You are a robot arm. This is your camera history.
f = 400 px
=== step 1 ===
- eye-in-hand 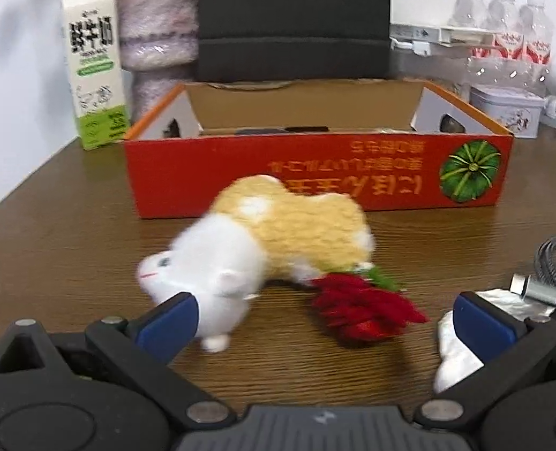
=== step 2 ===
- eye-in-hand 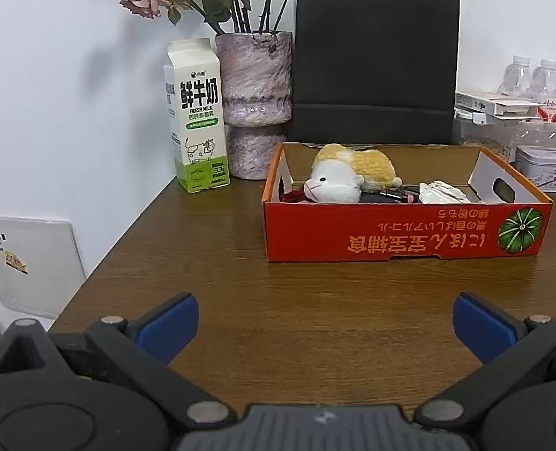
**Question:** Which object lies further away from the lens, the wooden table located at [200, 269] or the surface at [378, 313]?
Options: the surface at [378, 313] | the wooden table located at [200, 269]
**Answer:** the wooden table located at [200, 269]

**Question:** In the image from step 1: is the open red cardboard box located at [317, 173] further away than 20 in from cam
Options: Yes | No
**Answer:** No

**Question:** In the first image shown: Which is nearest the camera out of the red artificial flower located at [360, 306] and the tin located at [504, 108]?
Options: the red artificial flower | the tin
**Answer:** the red artificial flower

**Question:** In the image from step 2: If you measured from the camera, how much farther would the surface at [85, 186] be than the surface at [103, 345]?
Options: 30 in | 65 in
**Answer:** 30 in

